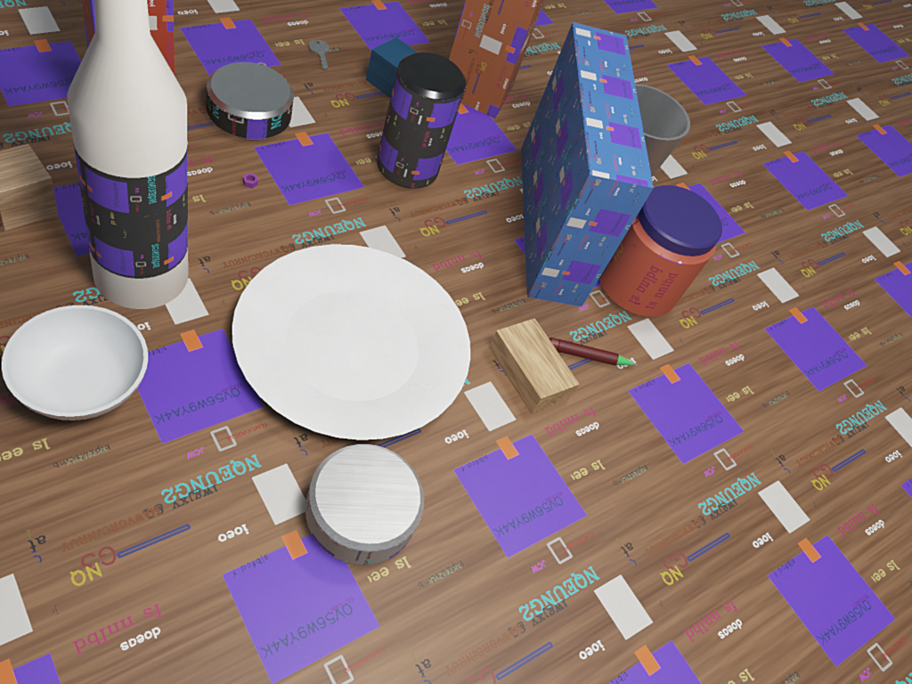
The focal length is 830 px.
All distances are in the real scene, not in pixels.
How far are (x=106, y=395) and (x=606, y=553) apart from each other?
410 millimetres

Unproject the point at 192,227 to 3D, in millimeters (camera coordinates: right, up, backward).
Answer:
(-239, 104, -755)

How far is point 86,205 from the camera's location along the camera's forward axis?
2.009 ft

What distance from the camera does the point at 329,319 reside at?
2.390 ft

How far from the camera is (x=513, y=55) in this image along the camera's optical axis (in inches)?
35.08

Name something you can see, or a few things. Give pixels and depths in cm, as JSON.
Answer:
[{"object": "can", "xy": [419, 119], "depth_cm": 78.0}]

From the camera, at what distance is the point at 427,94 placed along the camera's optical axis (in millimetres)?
759

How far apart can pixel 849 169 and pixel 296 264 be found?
75.1 cm

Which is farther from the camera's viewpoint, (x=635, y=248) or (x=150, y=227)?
(x=635, y=248)

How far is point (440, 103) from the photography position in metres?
0.767

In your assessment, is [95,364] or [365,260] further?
[365,260]

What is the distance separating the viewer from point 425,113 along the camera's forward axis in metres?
0.774

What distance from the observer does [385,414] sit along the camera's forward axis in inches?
26.69

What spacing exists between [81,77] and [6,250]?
8.88 inches

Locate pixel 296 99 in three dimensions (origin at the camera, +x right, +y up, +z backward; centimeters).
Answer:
(-17.1, 26.0, -89.1)

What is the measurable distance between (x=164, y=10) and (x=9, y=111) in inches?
8.10

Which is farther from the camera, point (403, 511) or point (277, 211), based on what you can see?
point (277, 211)

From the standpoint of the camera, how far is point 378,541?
58.8 cm
